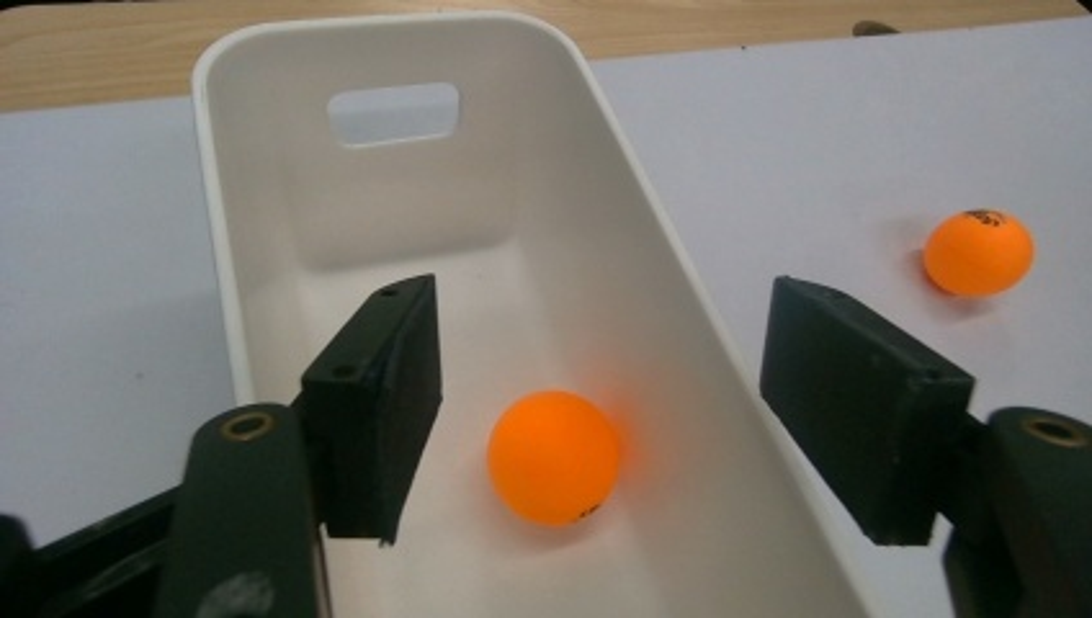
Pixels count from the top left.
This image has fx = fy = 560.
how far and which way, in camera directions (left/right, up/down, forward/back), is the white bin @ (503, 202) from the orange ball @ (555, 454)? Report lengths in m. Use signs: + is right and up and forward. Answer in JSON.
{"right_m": -0.019, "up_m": 0.086, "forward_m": 0.047}

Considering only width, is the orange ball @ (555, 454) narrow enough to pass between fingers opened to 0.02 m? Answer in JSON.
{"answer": false}

